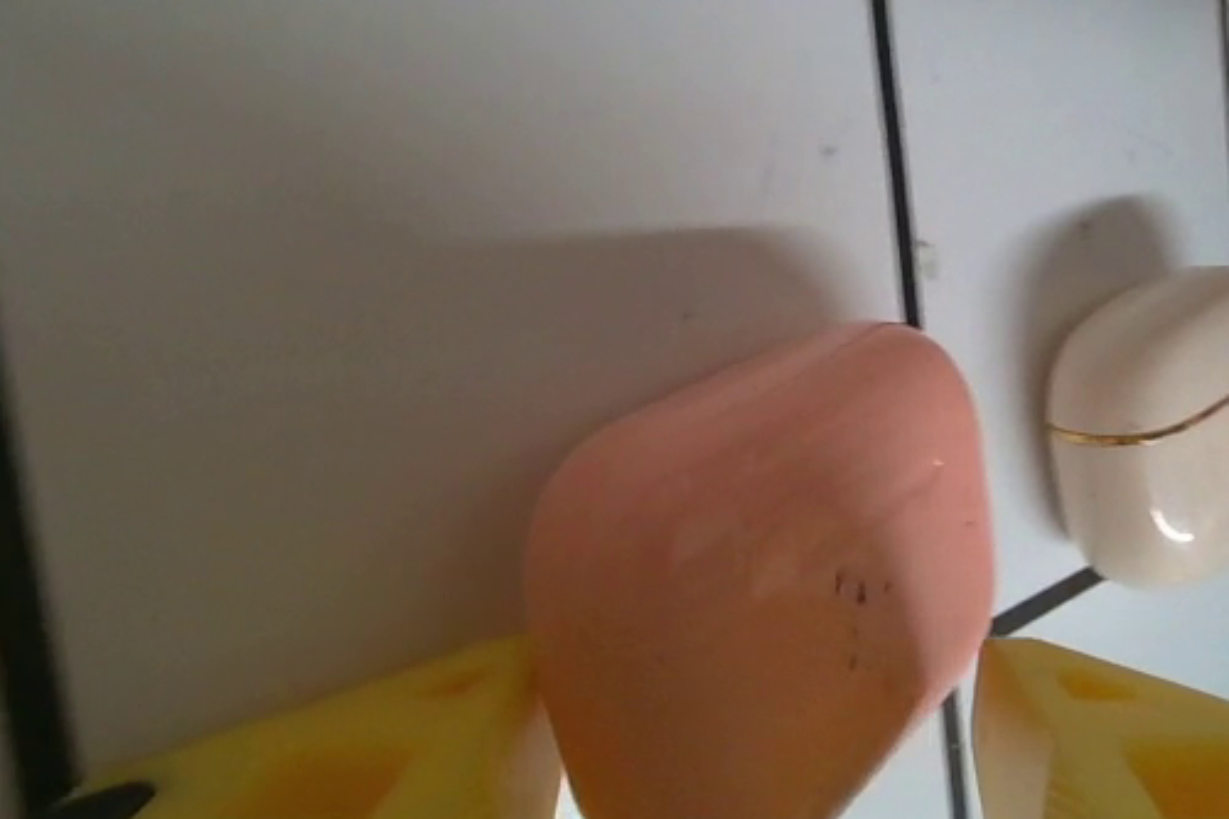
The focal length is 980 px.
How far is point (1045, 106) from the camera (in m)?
0.15
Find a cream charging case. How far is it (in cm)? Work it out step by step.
Location: (1176, 431)
Edge pixels: (1158, 283), (1196, 578)
Span in the image = √((1196 − 1158)² + (578 − 283)²) = 297 px
Real span ≈ 4.5 cm
Distance = focal length × real span ÷ span in the image = 980 × 4.5 ÷ 297 = 14.8 cm
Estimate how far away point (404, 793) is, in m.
0.06
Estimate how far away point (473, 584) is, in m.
0.09
